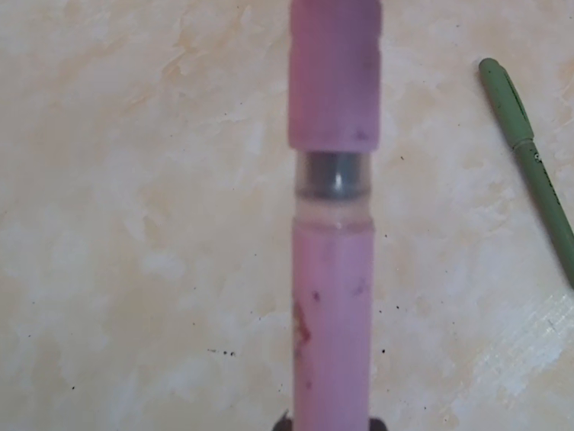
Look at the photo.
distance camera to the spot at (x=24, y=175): 13 inches
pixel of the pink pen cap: (x=335, y=20)
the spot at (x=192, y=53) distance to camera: 14 inches
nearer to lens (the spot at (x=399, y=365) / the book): not in the image
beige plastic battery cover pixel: not in frame
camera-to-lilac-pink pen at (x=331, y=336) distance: 3 inches
